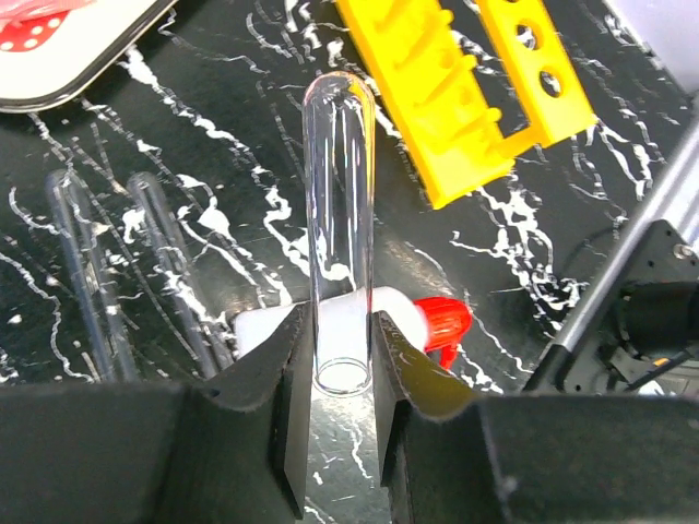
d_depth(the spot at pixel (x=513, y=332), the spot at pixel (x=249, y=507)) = 275 mm.
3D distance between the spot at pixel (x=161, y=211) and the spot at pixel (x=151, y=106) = 69 mm.
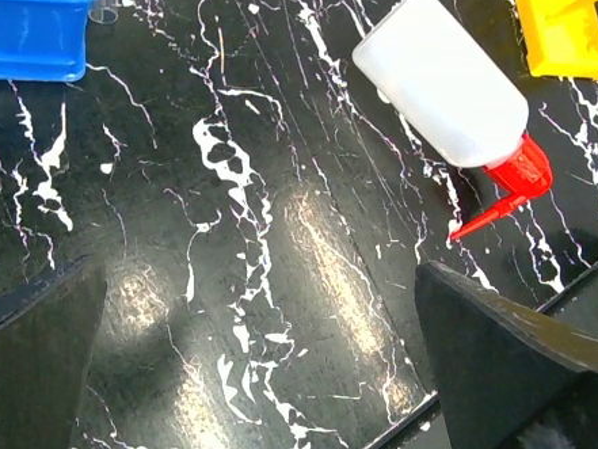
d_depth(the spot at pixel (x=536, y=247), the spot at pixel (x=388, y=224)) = 52 mm.
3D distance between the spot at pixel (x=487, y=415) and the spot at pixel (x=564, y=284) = 319 mm.
